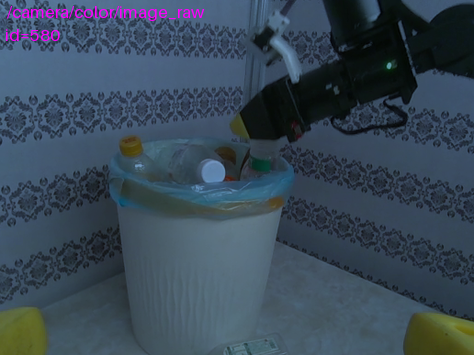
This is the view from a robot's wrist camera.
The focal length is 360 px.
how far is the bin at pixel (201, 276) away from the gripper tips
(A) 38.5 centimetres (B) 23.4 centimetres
(A) 38.5 centimetres
